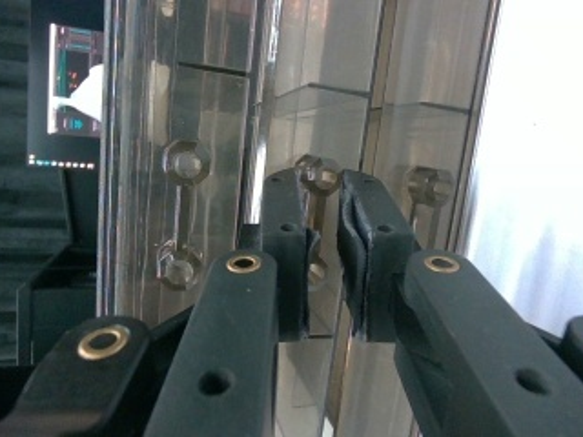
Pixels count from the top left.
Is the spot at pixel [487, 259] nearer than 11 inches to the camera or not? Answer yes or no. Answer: Yes
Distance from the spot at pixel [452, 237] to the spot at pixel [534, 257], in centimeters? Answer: That's roughly 2.4 centimeters.
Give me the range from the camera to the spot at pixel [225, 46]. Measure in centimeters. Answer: Looks like 9.7 centimeters.
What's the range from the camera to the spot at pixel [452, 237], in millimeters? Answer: I'd estimate 123 millimeters.
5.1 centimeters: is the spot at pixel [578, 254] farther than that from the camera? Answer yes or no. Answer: Yes
